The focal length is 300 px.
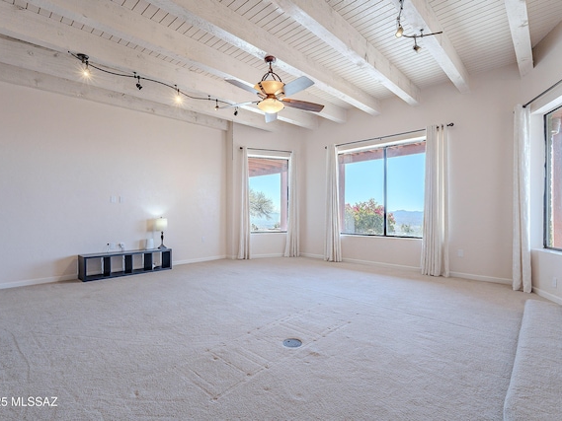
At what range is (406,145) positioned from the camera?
606 cm

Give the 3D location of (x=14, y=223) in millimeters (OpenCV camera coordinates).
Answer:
(-4111, 198, 4664)

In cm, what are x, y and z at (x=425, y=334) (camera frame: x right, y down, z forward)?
(136, 118, 277)

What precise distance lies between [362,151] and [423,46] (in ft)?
9.40

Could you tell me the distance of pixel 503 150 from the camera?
475cm

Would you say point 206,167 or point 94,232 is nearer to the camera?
point 94,232

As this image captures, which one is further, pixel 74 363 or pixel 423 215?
pixel 423 215

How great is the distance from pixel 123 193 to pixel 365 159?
5131mm

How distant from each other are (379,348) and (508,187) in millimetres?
3906

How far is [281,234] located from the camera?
765 cm

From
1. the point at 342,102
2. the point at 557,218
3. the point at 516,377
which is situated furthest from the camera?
the point at 342,102

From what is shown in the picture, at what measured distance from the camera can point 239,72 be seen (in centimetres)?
453

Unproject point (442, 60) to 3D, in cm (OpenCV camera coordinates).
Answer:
(224, -207, 404)

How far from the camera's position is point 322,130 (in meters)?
7.33

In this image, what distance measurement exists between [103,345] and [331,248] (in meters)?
5.06

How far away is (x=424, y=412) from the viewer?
67.3 inches

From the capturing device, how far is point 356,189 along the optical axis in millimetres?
6896

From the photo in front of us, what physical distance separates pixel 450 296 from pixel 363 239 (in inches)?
105

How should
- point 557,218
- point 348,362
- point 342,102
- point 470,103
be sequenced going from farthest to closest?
1. point 342,102
2. point 470,103
3. point 557,218
4. point 348,362

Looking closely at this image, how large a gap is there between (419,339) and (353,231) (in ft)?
14.2

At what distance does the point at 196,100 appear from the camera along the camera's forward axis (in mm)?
5804

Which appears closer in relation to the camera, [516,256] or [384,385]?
[384,385]

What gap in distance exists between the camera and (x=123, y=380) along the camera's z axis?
6.80 feet
